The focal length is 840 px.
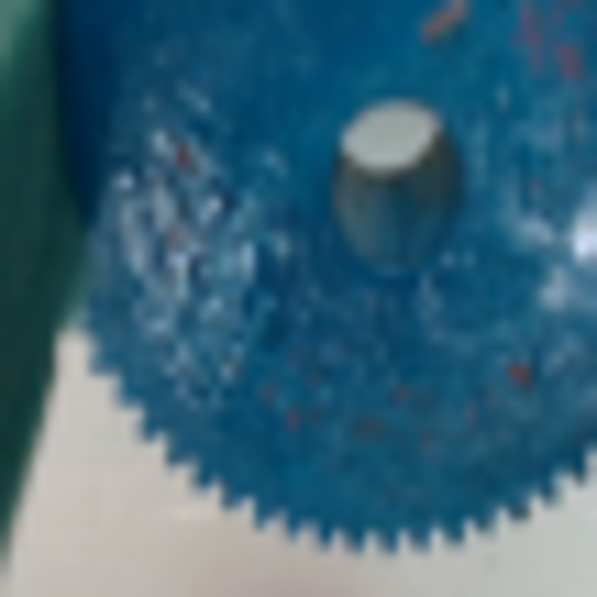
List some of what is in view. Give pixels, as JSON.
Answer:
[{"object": "peg", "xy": [392, 171]}, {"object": "blue gear", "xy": [237, 304]}]

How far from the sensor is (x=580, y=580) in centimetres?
43.0

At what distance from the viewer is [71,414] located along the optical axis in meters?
0.386

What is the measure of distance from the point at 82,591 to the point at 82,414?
0.367 ft

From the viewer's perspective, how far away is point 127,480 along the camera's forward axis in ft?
1.316

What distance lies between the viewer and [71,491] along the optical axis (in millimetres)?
404

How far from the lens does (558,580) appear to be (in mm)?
428

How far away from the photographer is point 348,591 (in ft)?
1.392

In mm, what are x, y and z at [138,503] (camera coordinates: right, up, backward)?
(-79, -102, -406)

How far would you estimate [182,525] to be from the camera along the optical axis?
41.0 centimetres

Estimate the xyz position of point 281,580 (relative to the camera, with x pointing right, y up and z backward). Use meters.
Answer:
(-0.009, -0.146, -0.422)

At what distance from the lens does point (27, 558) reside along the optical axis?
0.419m
